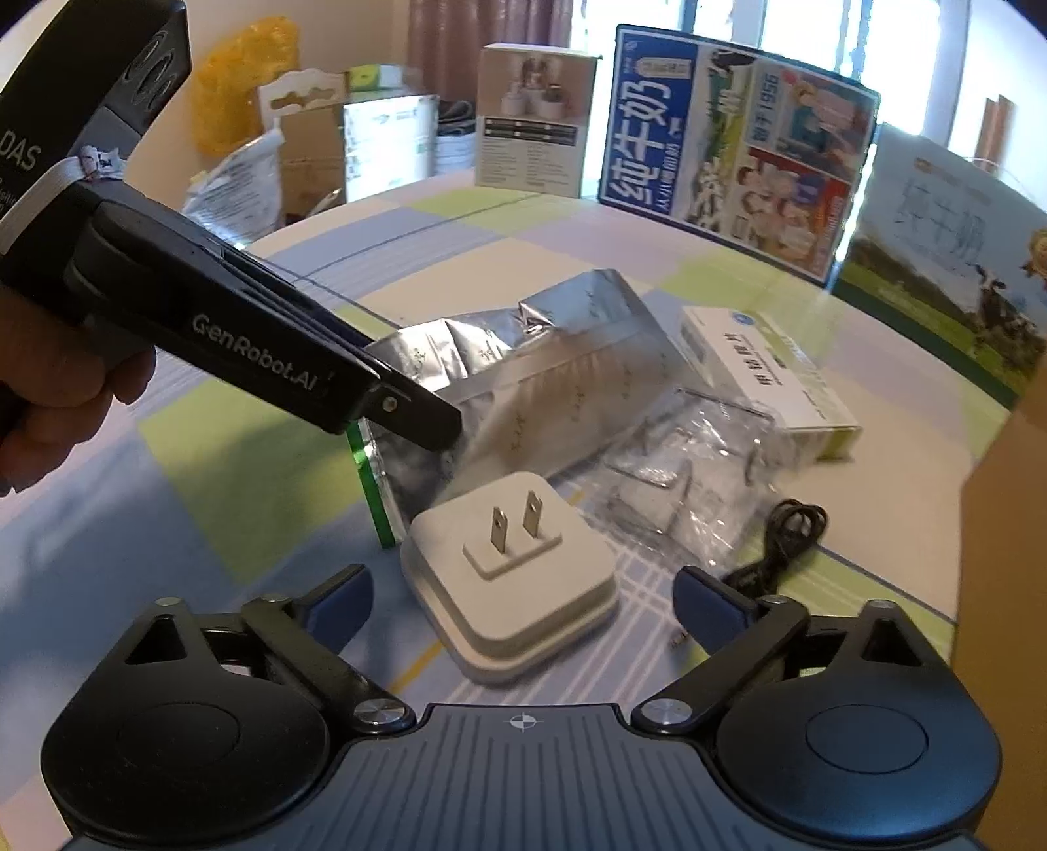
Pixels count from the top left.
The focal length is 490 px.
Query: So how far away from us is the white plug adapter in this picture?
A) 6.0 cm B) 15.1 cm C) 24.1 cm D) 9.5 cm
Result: B)
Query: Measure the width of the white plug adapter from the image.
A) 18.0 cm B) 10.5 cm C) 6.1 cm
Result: C)
